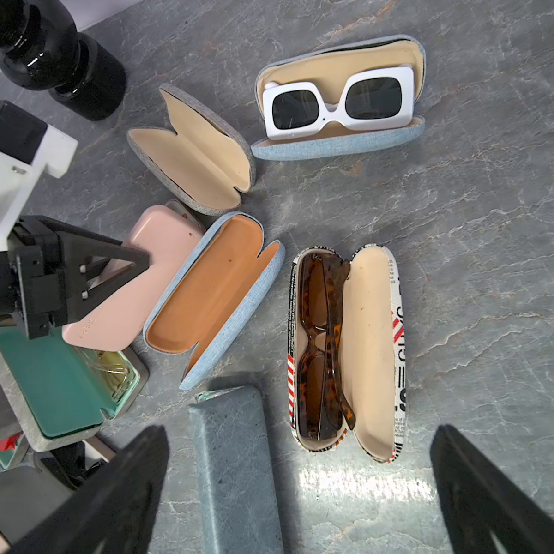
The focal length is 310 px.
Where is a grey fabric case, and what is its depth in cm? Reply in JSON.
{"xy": [196, 147], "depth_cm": 36.8}
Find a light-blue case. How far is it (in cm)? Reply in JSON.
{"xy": [334, 143], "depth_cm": 26.3}
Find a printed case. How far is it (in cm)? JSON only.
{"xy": [372, 346], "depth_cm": 25.8}
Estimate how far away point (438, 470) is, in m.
0.089
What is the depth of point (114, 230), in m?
0.407
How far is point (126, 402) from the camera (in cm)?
35.1
